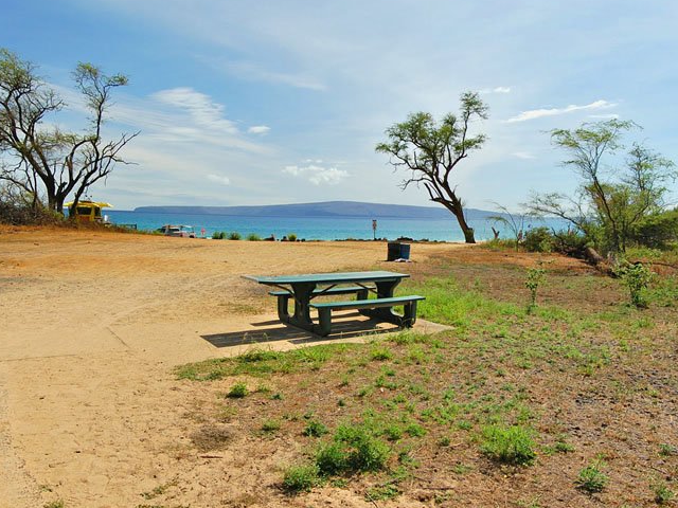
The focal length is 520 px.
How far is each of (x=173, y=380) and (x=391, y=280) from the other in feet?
13.2

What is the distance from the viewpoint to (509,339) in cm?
651

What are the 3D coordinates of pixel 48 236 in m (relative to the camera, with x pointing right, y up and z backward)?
(-12.15, 0.73, -22.29)

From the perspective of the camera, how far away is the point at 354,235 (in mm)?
79066

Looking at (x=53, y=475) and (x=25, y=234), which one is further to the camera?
(x=25, y=234)

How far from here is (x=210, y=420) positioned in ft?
13.4

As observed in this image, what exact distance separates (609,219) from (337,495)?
1806cm

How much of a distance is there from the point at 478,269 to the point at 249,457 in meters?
12.8

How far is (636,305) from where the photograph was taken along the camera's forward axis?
29.7 feet

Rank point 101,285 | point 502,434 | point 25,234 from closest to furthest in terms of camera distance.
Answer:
point 502,434
point 101,285
point 25,234

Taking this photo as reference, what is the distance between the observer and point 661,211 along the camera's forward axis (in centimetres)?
1765

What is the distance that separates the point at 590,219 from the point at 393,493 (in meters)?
18.5

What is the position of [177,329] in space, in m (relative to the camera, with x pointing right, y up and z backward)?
(-2.20, -1.03, -7.23)

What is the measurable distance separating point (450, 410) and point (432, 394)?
397 millimetres

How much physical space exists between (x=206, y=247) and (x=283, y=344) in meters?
15.5

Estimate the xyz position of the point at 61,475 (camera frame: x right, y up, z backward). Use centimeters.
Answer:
(-166, -133, -321)

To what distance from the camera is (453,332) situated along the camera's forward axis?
22.8ft

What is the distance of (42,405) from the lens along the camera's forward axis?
4.35 meters

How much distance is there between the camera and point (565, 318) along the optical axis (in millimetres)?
7932

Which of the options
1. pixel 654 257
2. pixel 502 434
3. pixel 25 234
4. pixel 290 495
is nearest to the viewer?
pixel 290 495

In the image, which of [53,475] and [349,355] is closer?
[53,475]

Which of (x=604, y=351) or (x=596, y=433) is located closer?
(x=596, y=433)

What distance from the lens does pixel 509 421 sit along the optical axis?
13.0ft
